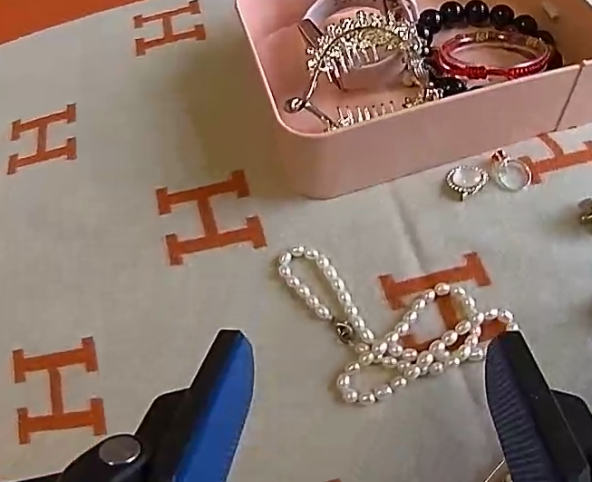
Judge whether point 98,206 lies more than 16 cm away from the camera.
yes
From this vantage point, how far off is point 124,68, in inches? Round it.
13 in, roughly.
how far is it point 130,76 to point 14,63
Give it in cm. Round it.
Approximately 10 cm.
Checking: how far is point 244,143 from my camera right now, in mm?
Estimated at 281 mm.
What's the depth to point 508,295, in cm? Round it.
About 23 cm from the camera.
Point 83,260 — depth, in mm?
Around 257 mm.
